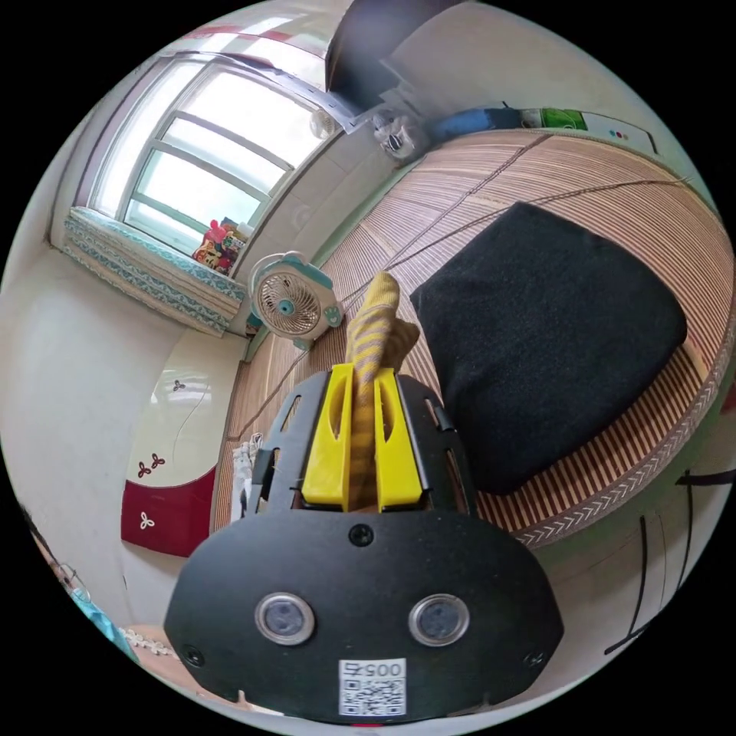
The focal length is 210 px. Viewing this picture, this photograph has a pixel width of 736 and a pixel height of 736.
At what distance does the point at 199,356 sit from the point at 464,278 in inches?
97.38

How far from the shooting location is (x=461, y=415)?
329 millimetres

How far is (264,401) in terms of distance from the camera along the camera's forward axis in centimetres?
130.6

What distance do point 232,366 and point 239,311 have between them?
0.63m

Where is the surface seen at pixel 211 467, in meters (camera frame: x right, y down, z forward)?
(-1.256, 0.736, 1.315)

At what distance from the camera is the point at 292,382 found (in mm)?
1033

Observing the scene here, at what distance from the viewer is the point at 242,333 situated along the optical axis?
2.37m

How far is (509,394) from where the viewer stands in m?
0.29

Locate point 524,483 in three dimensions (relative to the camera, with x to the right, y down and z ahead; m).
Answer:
(0.222, 0.158, 0.239)

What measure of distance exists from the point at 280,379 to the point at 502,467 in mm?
1183

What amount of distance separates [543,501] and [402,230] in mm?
1028

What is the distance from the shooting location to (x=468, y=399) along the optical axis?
332mm

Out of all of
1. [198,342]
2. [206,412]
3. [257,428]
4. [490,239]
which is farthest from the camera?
[198,342]

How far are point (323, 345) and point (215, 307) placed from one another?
182.9 centimetres

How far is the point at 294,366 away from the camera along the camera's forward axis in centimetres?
108.5

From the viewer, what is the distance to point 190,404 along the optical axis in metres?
1.51

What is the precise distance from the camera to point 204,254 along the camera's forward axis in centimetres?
166.6

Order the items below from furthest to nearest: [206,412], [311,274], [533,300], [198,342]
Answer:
[198,342]
[206,412]
[311,274]
[533,300]

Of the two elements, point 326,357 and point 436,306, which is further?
point 326,357

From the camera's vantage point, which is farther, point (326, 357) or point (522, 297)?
point (326, 357)

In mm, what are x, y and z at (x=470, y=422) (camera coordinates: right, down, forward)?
(157, 77, 314)

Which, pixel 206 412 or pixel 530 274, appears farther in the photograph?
pixel 206 412

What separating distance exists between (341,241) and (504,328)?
1.53 m
